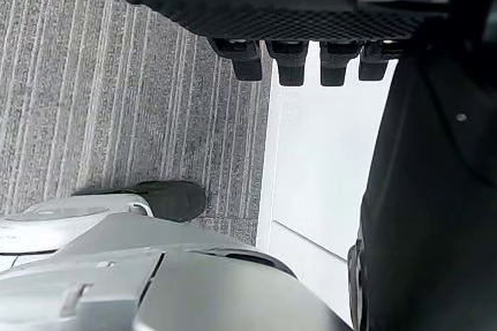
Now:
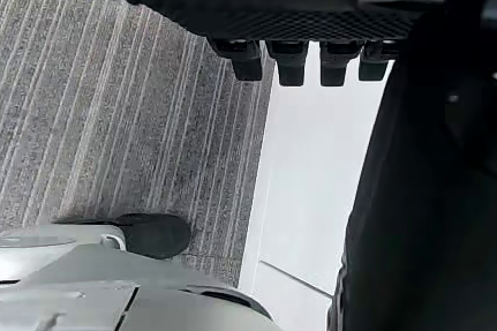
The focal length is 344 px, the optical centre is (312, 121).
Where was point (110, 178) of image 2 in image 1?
[121, 148]
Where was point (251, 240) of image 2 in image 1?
[265, 201]
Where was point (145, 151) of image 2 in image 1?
[153, 120]
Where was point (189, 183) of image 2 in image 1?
[200, 149]
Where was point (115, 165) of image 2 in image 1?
[125, 135]
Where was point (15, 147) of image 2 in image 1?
[26, 123]
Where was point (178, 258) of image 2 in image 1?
[196, 221]
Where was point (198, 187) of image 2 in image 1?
[209, 152]
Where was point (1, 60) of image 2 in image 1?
out of view
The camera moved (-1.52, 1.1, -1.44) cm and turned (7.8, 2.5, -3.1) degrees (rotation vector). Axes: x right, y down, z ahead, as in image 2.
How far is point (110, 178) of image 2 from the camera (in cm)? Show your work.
Same point in image 1: (121, 148)
Lens distortion: small
With the camera's turn undone = (121, 148) rotated by (-7.8, -2.5, 3.1) degrees = (95, 186)
Shift in x = 95 - 110 = -15 px
Pixels from centre = 95 - 312 = -217 px
Depth = (focal length * move right - pixels from centre * move ahead) / shift = (344 * (-1.52) - (-217) * (-1.44)) / (-15) = (-522.88 - 312.48) / (-15) = -835.36 / (-15) = 55.7 cm
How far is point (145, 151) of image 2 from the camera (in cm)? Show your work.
Same point in image 1: (153, 120)
Lens distortion: small
With the camera's turn undone = (153, 120) rotated by (-7.8, -2.5, 3.1) degrees = (132, 158)
Shift in x = 132 - 145 = -13 px
Pixels from centre = 132 - 312 = -180 px
Depth = (focal length * move right - pixels from centre * move ahead) / shift = (344 * (-1.52) - (-180) * (-1.44)) / (-13) = (-522.88 - 259.2) / (-13) = -782.08 / (-13) = 60.2 cm
